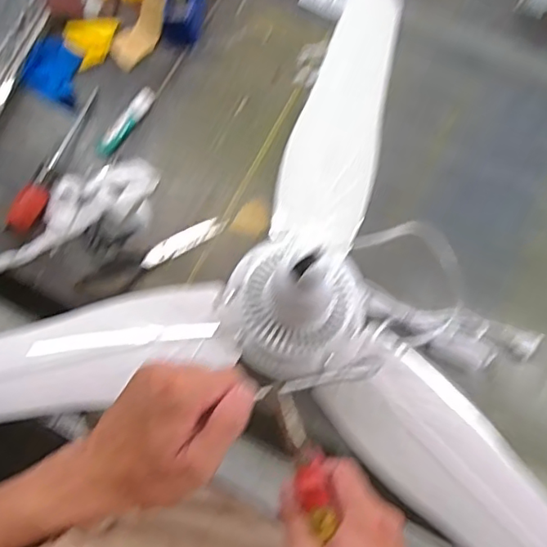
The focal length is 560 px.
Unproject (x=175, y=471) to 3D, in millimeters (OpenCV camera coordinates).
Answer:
(-61, 122, 358)

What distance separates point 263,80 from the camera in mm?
796

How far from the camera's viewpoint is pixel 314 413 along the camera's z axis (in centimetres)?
67.8

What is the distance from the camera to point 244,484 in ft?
2.053

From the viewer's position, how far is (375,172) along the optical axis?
2.495ft

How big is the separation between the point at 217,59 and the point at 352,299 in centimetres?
40.8

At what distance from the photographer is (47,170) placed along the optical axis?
0.729 meters

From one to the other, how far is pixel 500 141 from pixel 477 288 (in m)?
0.207

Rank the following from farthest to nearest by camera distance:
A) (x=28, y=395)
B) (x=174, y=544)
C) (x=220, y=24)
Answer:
(x=220, y=24)
(x=28, y=395)
(x=174, y=544)

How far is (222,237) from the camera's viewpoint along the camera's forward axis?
2.417 feet

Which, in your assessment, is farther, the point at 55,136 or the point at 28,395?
the point at 55,136

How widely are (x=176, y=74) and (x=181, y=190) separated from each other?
0.181m

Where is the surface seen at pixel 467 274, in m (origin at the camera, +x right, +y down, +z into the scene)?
(0.252, 0.000, 0.748)

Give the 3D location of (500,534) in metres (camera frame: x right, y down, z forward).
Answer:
(0.236, 0.270, 0.621)

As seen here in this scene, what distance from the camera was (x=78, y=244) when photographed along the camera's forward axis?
2.352 feet

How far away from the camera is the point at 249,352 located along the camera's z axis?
0.659 meters

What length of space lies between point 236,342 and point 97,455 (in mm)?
299

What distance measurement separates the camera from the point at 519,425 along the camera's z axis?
27.23 inches

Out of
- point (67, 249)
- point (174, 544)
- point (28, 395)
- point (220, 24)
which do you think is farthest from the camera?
point (220, 24)

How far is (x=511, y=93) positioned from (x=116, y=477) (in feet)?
2.335

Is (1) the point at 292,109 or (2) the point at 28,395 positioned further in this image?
(1) the point at 292,109

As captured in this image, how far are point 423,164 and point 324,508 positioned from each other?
51.4 cm

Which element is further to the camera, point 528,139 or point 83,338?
point 528,139
